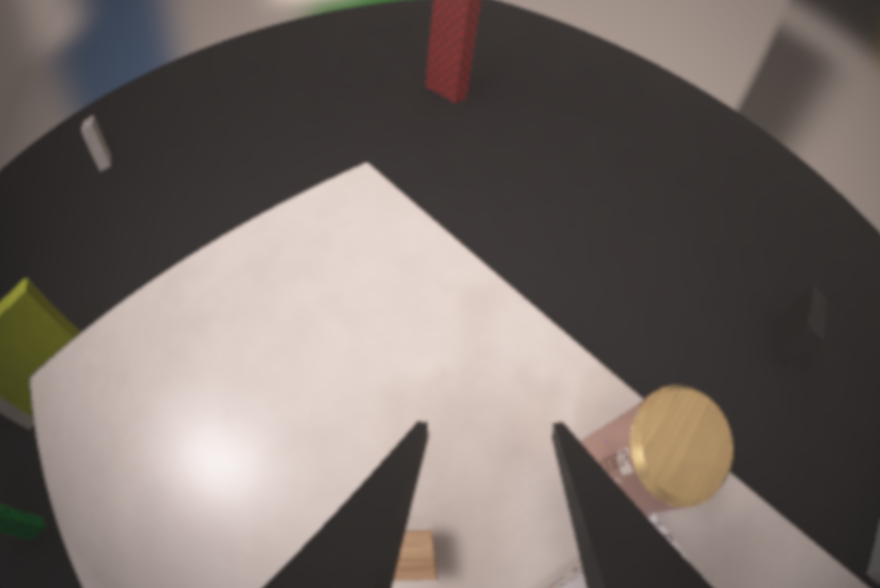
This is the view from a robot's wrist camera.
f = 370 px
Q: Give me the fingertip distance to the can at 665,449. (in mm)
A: 100
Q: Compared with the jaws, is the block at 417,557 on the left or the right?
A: left
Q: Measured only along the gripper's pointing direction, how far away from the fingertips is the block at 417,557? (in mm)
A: 21
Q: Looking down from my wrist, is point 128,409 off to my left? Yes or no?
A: yes
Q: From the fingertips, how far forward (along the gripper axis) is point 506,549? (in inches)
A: 1.8
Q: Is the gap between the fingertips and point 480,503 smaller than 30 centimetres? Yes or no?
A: yes
